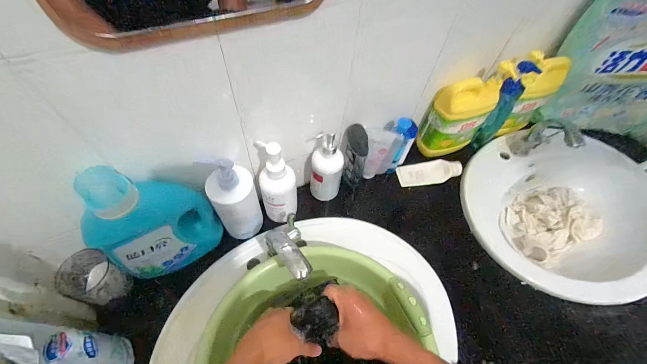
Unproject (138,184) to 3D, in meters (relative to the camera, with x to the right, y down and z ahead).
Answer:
(-0.296, 0.004, 0.453)

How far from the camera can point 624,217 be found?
0.74 metres

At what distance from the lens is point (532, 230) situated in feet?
2.62

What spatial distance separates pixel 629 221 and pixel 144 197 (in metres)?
1.12

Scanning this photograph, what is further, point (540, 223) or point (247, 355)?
point (540, 223)

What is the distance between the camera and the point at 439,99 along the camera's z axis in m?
0.64

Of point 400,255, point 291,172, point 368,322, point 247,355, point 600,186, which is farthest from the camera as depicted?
point 600,186

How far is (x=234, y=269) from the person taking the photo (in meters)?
0.57

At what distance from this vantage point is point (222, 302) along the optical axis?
1.535 feet

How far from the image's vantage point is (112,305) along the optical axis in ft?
1.59

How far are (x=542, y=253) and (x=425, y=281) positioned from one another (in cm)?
33.9

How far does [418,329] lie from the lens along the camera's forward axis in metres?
0.44

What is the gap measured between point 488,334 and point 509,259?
163 mm

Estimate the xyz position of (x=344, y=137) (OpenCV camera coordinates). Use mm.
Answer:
(45, -98, 627)

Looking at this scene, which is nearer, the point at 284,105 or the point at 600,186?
the point at 284,105

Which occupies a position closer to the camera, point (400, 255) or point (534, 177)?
point (400, 255)

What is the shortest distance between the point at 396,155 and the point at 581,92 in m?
0.54

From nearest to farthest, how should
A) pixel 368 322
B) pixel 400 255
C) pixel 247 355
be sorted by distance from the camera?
pixel 247 355 → pixel 368 322 → pixel 400 255

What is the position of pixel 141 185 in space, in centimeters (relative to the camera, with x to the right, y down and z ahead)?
(-29.3, 0.5, 45.7)

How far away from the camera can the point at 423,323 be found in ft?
1.45

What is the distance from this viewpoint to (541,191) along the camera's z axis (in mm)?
834

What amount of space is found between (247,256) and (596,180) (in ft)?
3.03

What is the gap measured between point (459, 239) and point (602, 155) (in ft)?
1.50
